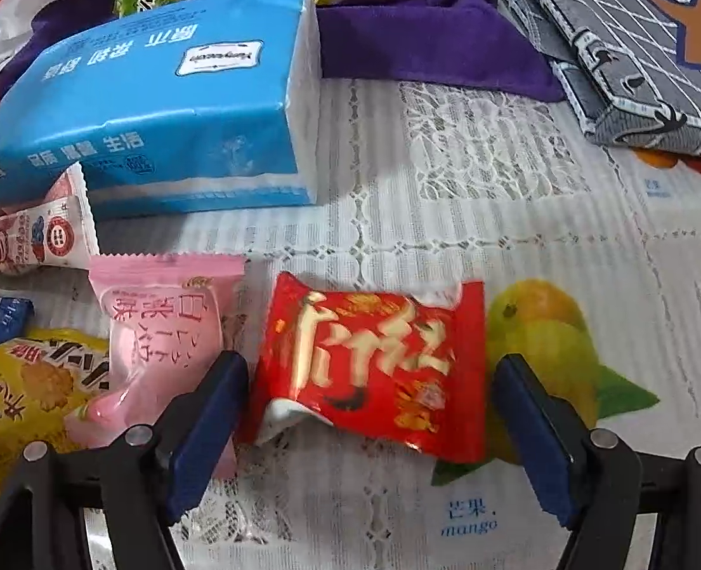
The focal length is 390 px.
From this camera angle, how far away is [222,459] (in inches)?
3.92

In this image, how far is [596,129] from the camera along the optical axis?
0.484ft

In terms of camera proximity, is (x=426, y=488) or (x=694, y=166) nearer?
(x=426, y=488)

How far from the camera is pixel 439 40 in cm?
15.5

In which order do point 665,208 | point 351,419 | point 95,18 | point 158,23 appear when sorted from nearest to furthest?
point 351,419, point 158,23, point 665,208, point 95,18

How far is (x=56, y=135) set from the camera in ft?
0.324

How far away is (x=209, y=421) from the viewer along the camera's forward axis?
84 millimetres

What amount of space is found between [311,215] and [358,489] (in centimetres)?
9.7

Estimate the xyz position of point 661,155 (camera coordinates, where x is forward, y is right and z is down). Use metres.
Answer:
(0.153, 0.168, -0.067)

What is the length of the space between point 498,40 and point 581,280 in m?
0.120

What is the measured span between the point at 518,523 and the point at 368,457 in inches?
2.03

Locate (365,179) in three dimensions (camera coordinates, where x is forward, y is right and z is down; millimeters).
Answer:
(151, 6, -42)

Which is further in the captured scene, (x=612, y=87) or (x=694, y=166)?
(x=694, y=166)

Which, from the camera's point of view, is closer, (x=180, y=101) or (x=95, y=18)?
(x=180, y=101)

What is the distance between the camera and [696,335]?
0.373 ft

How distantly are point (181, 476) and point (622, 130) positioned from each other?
0.201 m

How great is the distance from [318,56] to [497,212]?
10.7 centimetres

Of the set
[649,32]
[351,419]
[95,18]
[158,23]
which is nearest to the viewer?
[351,419]

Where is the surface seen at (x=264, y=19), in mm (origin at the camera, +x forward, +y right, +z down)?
(111, -31, -91)

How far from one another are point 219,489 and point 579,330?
13.1 cm

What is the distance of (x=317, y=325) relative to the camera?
10.2cm

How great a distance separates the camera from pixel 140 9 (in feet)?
0.665

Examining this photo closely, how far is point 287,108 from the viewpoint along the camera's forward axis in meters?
0.098
